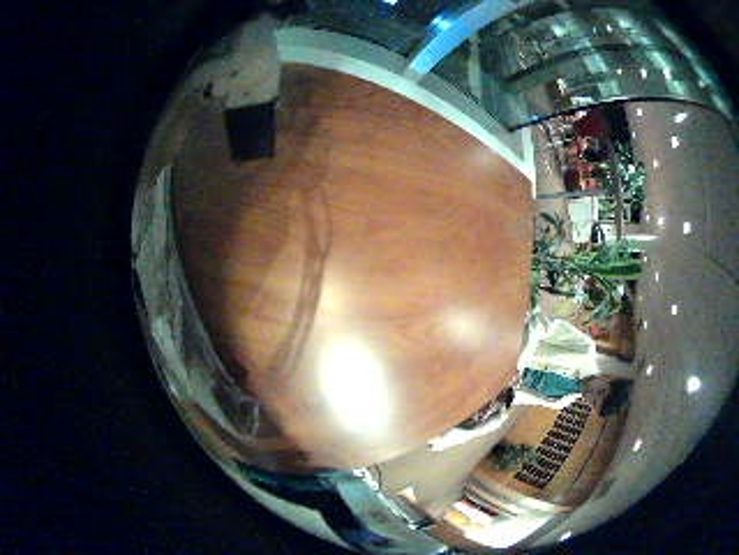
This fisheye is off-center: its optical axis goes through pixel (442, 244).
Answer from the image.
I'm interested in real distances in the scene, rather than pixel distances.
Between the point at (479, 123) and the point at (324, 350), the distance is 897 mm.
Comparing how far the point at (419, 234) and the point at (479, 123) are from the camera, the nearer is the point at (419, 234).
The picture puts the point at (426, 248) at a depth of 224 mm.
For the point at (326, 130) versus the point at (398, 116), the deeper object is the point at (398, 116).
A string stretched from the point at (426, 248) to the point at (419, 234) would measure 21 mm.
